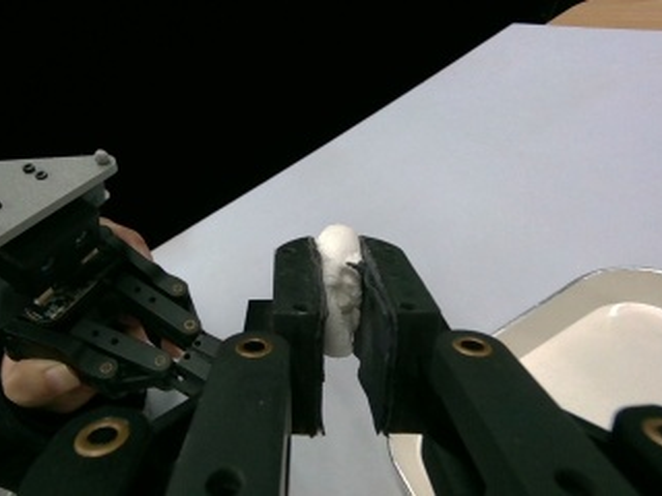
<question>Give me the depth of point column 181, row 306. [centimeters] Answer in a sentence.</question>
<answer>Relative to the camera, point column 181, row 306 sits at a depth of 21.3 centimeters.</answer>
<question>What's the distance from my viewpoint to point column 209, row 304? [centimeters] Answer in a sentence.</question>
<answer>Measured from the camera, point column 209, row 304 is 37.8 centimeters away.</answer>
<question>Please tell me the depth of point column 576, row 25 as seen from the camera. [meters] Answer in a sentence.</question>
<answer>Point column 576, row 25 is at a depth of 0.483 meters.</answer>
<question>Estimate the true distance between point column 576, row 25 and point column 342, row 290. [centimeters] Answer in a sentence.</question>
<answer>In the real scene, point column 576, row 25 and point column 342, row 290 are separated by 51.9 centimeters, point to point.</answer>
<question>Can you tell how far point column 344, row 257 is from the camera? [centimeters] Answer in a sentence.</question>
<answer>The range from the camera to point column 344, row 257 is 10.2 centimeters.</answer>
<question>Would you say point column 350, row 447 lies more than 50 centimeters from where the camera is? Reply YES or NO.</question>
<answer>NO</answer>
